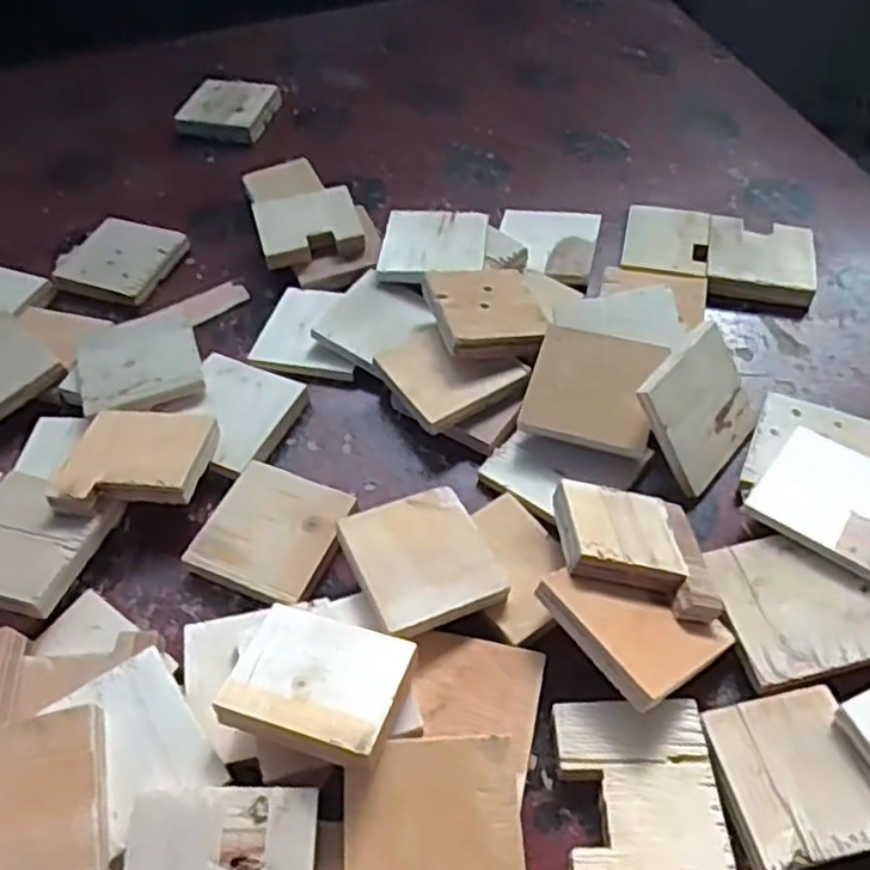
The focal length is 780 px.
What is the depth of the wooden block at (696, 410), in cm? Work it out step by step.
Opposite edges: (706, 321), (690, 499)
Real size ~ 12.6 cm
Size in the image = sqrt((706 - 690)**2 + (499 - 321)**2) = 179 px
Depth = focal length * real size / size in the image = 780 * 12.6 / 179 = 54.9 cm
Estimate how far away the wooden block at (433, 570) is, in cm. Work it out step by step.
Opposite edges: (359, 586), (482, 535)
Real size ~ 8.5 cm
Size in the image = sqrt((482 - 359)**2 + (586 - 535)**2) = 133 px
Depth = focal length * real size / size in the image = 780 * 8.5 / 133 = 49.8 cm
